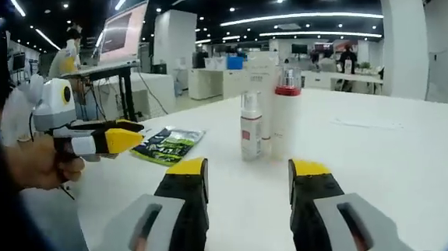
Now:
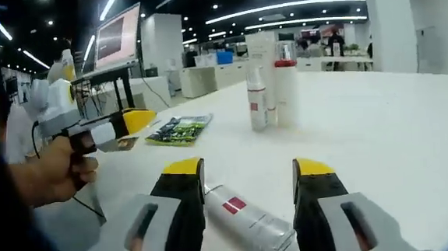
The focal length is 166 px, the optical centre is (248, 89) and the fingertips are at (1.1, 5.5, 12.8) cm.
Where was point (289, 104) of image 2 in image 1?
[285, 136]
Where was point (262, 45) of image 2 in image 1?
[264, 65]
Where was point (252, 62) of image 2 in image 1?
[250, 86]
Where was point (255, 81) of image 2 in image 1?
[251, 109]
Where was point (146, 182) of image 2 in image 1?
[133, 196]
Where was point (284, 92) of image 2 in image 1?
[282, 123]
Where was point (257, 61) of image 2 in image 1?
[256, 84]
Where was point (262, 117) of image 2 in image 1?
[254, 147]
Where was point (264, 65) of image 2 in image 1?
[263, 90]
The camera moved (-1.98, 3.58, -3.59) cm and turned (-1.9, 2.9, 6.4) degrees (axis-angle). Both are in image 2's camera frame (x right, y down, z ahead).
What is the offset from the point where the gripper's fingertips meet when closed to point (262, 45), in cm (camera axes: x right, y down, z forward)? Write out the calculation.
In image 1: (264, 65)
Lens distortion: too large to triangulate
Depth by eye ≈ 31.1 cm
Right of the camera ≈ 2.7 cm
Down from the camera ≈ -8.6 cm
Offset = (right, down, depth) - fingertips = (2.7, -8.6, 31.1) - (1.1, 5.5, 12.8) = (1.6, -14.1, 18.3) cm
Would the fingertips close on that exact spot? no
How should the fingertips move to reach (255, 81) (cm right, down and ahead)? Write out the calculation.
In image 1: (251, 109)
Lens distortion: small
With the camera's turn undone = (251, 109) rotated by (1.9, -2.9, -6.4) degrees = (245, 103)
Parallax in y = 103 - 81 = 22 px
Pixels from centre = 103 - 89 = 14 px
Depth = (focal length × move down - pixels from centre × move ahead) / parallax = (166 × 3.58 - 14 × (-3.59)) / 22 = (594.28 - (-50.26)) / 22 = 644.54 / 22 = 29.3 cm
Right of the camera = (x - centre x) × depth / focal length = (255 - 248) × 29.3 / 166 = 1.2 cm
Down from the camera = (y - centre y) × depth / focal length = (81 - 89) × 29.3 / 166 = -1.4 cm
Offset = (right, down, depth) - fingertips = (1.2, -1.4, 29.3) - (1.1, 5.5, 12.8) = (0.1, -6.9, 16.5) cm
Would the fingertips close on that exact spot? no
